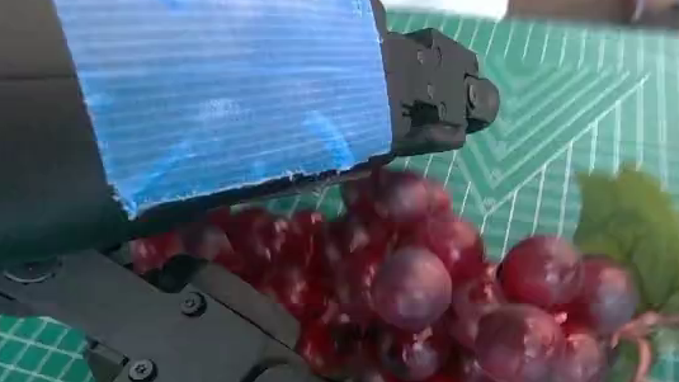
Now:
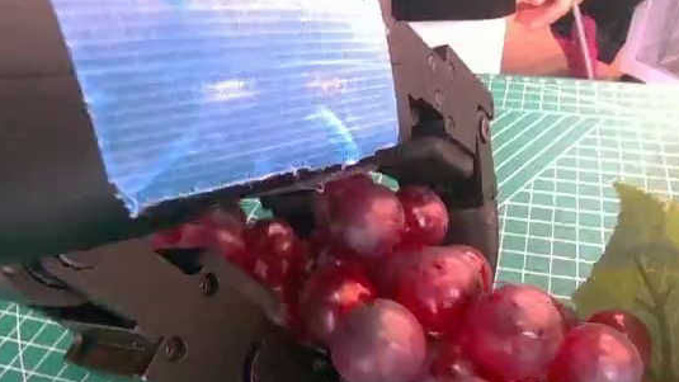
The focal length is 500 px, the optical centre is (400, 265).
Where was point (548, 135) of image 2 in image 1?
[588, 94]
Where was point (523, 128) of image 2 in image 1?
[558, 89]
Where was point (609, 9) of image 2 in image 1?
out of view
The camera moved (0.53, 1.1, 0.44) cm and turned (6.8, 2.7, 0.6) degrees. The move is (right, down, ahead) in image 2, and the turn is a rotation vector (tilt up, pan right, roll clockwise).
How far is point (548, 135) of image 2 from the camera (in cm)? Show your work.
In image 1: (588, 94)
Lens distortion: small
Corrected for the turn = (588, 94) rotated by (-6.8, -2.7, -0.6) degrees = (555, 158)
Disparity in y = 158 - 135 = 23 px
Pixels from centre = 158 - 265 = -107 px
Depth = (focal length × move down - pixels from centre × move ahead) / disparity = (500 × 1.1 - (-107) × 0.44) / 23 = (550 - (-47.08)) / 23 = 597.08 / 23 = 26.0 cm
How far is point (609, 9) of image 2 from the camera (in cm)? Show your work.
In image 1: out of view, so can't triangulate
Estimated depth ≈ 209.4 cm
